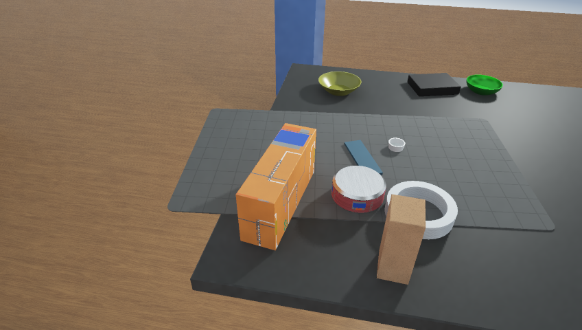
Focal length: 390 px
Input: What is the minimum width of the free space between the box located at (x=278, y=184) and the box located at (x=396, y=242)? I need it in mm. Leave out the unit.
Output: 139
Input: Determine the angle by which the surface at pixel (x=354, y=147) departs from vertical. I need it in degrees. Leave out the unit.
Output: 90
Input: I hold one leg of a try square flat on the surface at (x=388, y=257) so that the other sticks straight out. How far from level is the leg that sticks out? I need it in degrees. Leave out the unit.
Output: 0
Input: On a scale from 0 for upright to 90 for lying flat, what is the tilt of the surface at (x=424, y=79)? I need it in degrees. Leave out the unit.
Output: 90
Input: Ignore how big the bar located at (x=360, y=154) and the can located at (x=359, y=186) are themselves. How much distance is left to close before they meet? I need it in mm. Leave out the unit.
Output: 11
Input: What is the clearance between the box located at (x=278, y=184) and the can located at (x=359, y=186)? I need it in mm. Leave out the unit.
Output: 43
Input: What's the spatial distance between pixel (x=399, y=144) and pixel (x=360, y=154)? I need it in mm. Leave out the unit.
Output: 88
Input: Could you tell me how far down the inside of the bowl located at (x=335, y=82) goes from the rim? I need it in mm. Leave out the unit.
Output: 25
